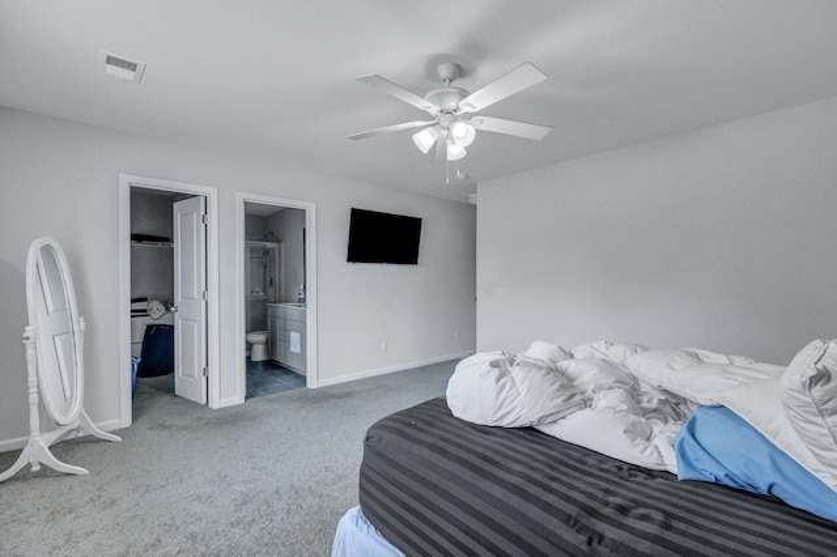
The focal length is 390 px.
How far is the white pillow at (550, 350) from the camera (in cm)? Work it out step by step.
Opposite edges: (528, 346), (571, 358)
Physical span ≈ 21.4 cm
Span in pixels = √((571 − 528)² + (358 − 346)²) = 45 px
Depth = focal length × physical span ÷ span in pixels = 390 × 21.4 ÷ 45 = 185.5 cm
